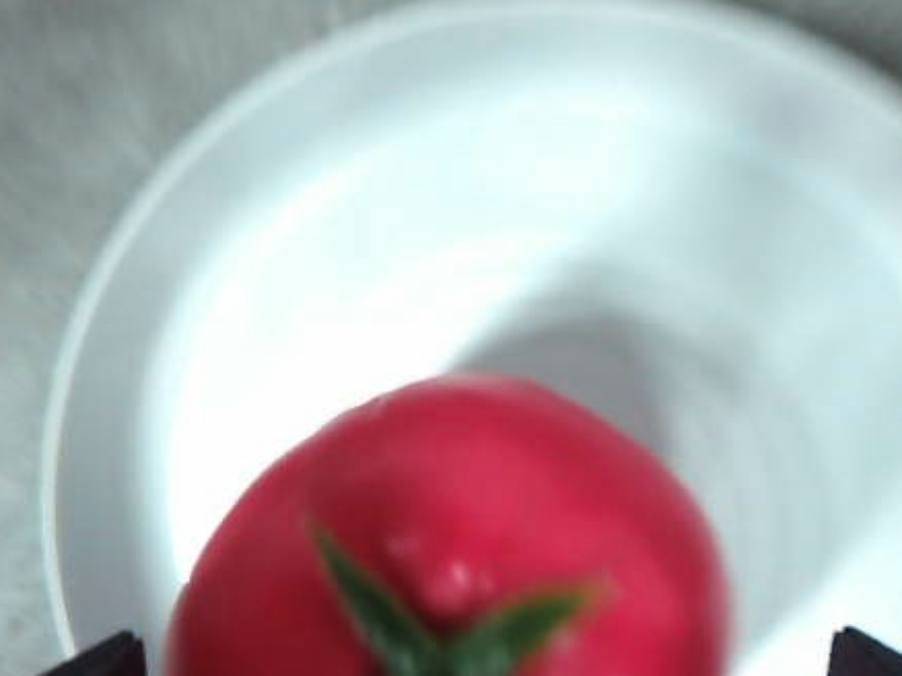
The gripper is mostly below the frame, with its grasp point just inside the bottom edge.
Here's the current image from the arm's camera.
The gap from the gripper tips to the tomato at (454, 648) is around 0.5in.
